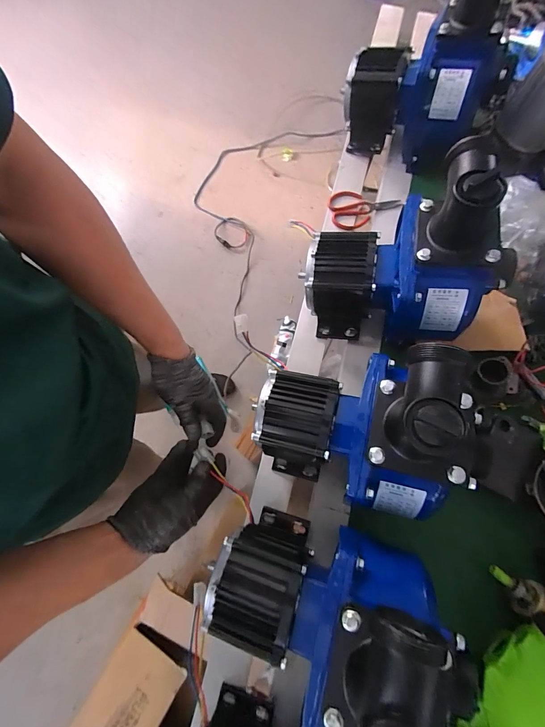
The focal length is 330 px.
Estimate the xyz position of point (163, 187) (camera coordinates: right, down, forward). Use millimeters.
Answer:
(-536, -864, 1630)

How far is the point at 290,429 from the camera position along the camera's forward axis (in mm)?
456

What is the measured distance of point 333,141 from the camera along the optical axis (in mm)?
1571

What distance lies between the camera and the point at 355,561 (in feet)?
1.194

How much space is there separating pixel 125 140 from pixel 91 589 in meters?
1.993

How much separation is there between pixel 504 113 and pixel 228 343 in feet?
3.629

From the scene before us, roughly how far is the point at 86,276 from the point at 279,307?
43.89 inches

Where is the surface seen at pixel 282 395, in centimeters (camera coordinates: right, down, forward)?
(1.4, 4.5, 46.9)

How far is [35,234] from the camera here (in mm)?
328

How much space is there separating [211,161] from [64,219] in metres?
1.613

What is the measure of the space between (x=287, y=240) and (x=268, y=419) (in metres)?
1.231

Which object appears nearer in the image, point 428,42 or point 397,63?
point 428,42

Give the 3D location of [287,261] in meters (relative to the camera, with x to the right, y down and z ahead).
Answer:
(0.068, -0.463, 1.514)

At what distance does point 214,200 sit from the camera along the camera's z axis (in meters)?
1.593

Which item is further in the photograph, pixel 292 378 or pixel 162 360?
pixel 292 378

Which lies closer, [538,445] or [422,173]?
[538,445]

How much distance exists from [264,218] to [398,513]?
149.4 cm

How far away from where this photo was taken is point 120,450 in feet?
1.525

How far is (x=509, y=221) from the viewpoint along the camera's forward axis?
612mm

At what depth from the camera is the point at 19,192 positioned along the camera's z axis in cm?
30.2

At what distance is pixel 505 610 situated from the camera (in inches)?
19.21

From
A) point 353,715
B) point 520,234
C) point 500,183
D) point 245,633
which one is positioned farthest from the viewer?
point 520,234

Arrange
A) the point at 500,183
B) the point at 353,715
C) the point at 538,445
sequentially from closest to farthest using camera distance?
the point at 353,715 < the point at 500,183 < the point at 538,445
